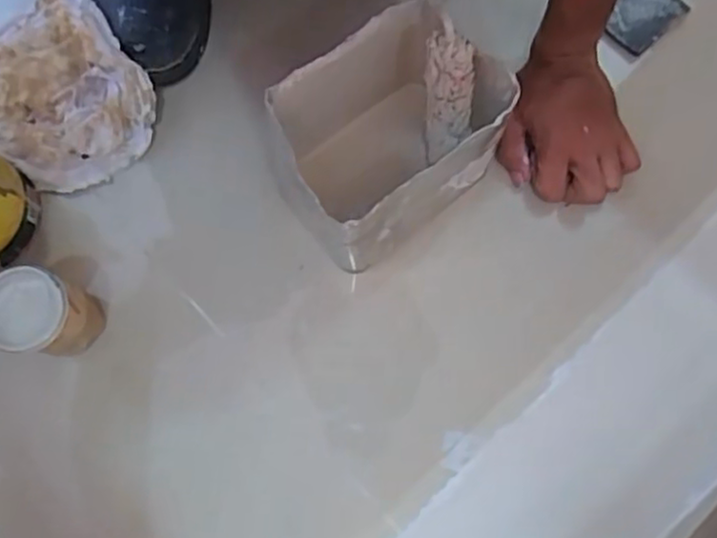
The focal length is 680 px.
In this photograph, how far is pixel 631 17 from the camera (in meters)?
0.601

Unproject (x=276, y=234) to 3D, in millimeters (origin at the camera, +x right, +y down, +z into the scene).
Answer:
(-69, -29, 563)

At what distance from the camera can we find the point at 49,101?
1.879 feet

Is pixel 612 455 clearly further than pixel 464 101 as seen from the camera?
Yes

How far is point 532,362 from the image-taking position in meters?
0.543

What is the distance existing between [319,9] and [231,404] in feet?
1.220

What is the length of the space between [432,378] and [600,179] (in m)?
0.205

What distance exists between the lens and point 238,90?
0.591m

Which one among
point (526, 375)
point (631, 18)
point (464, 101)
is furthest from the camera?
point (631, 18)

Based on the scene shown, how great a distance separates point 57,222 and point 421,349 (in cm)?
32.5

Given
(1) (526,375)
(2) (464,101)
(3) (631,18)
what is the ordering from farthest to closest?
(3) (631,18) → (1) (526,375) → (2) (464,101)

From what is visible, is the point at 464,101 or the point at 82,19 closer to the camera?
the point at 464,101

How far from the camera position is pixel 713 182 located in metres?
0.589

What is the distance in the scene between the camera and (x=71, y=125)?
568 millimetres

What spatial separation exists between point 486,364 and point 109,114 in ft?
1.217

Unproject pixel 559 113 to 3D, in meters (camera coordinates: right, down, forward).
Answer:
(0.162, -0.126, 0.548)

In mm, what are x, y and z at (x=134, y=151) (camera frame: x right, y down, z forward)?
(-193, -101, 576)

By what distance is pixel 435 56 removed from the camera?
1.498 feet

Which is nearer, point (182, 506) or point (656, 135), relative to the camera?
point (182, 506)

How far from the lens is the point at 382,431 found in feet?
1.728

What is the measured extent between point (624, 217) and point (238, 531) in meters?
0.399

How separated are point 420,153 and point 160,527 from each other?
36.2cm

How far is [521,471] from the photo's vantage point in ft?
1.857
